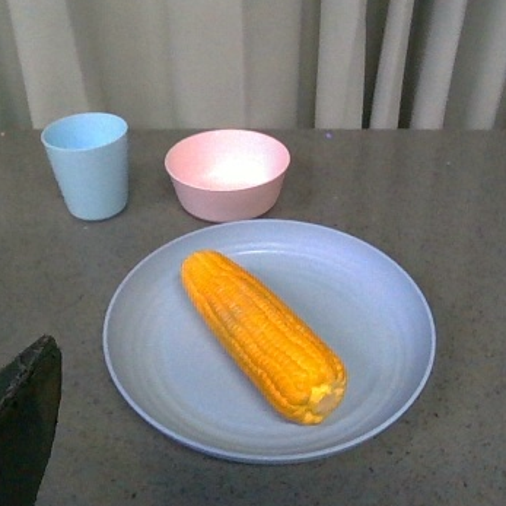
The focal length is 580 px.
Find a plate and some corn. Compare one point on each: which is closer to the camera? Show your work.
Plate: at (382, 302), depth ~ 43.9 cm
Corn: at (264, 333), depth ~ 36.5 cm
Compare the depths: 36.5 < 43.9
Closer to the camera: corn
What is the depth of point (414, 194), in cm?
59.8
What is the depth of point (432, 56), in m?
0.68
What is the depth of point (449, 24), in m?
0.65
